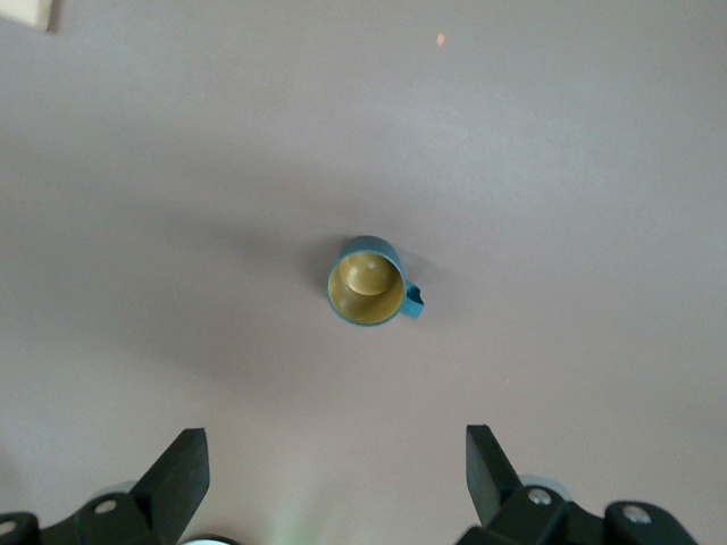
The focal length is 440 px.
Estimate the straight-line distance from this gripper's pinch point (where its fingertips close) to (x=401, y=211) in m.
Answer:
0.381

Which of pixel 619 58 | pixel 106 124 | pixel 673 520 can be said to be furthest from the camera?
pixel 106 124

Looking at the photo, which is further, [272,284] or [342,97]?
[272,284]

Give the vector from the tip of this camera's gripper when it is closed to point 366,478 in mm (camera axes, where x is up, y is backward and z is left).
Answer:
(-226, -449, -11)

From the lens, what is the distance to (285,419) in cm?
59.6

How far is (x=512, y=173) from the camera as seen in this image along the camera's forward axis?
49.9 cm

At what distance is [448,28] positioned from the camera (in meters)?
0.466

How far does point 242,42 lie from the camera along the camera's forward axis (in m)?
0.480

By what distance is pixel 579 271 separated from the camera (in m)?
0.524

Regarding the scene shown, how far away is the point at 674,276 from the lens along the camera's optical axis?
51.9cm

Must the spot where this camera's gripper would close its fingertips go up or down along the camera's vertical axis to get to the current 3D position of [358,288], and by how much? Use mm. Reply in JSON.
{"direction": "up", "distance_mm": 42}

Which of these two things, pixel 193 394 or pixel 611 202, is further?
pixel 193 394

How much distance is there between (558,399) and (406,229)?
298 millimetres

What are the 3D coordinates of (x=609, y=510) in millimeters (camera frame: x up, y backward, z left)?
(-53, -98, -55)

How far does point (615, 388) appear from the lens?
22.00 inches

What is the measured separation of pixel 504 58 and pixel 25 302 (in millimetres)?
664

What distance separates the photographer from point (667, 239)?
50.8 cm

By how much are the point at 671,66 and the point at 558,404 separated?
0.412m

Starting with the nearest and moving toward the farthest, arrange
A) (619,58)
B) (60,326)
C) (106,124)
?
(619,58) → (106,124) → (60,326)

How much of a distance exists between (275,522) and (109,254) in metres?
0.443

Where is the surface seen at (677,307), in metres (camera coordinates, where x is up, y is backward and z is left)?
(-0.040, -0.528, -0.377)

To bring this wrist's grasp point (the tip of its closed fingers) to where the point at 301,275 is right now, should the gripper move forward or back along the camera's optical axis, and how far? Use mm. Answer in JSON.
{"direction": "forward", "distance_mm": 380}

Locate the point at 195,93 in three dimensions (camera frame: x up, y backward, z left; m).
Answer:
(0.206, -0.496, 0.194)

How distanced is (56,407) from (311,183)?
1.583 ft

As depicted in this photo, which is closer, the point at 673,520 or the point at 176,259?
the point at 673,520

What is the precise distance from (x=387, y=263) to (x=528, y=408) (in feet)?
0.882

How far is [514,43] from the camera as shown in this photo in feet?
1.528
